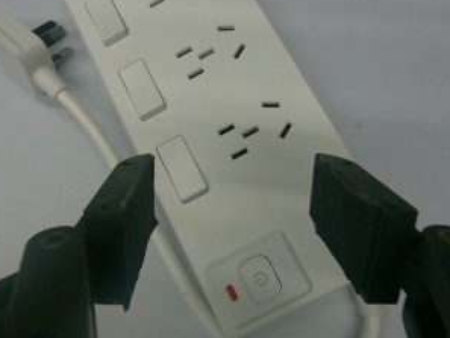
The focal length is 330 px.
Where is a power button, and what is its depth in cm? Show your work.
Pixel: (261, 279)
Opposite edges: (250, 259), (270, 298)
Span in pixels = √((270 - 250)² + (298 - 259)²) = 44 px
Real span ≈ 1.8 cm
Depth = focal length × real span / span in pixels = 330 × 1.8 / 44 = 13.5 cm
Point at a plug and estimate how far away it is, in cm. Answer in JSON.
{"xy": [18, 44], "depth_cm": 15.9}
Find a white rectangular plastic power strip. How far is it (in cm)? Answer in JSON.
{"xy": [221, 111], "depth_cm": 15.3}
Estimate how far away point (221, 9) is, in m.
0.16
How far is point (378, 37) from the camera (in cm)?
17.3
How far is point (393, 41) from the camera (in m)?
0.17
